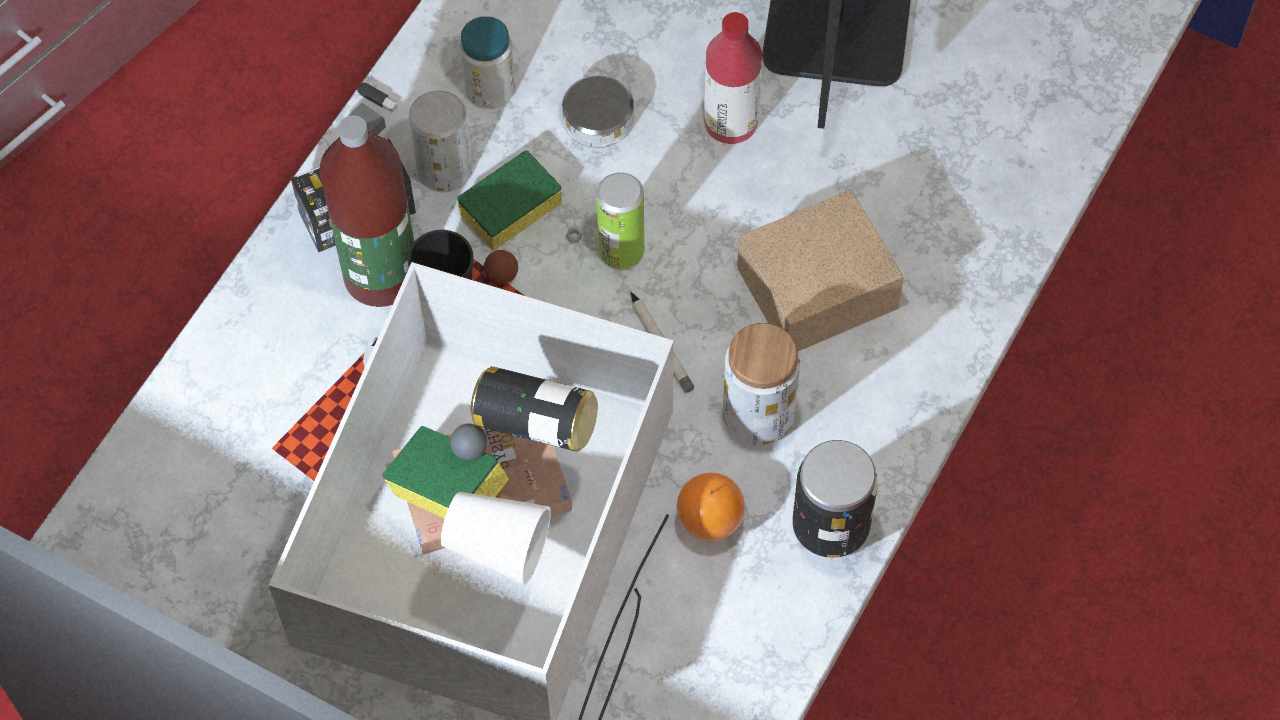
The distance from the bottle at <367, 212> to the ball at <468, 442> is 0.28 m.
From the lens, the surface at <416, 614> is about 2.77 m away.
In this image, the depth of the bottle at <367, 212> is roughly 2.77 m.
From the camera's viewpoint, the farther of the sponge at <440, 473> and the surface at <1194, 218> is the surface at <1194, 218>.
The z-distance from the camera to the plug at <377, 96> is 3.07 m.
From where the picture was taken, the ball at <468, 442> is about 2.72 m away.
